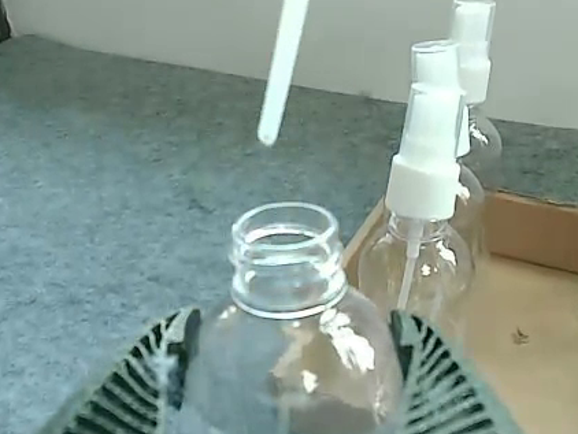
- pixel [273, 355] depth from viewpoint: 106mm.
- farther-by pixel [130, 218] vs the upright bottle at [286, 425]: 305mm.
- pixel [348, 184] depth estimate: 419mm.
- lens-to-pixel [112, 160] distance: 478mm.
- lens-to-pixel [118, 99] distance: 569mm.
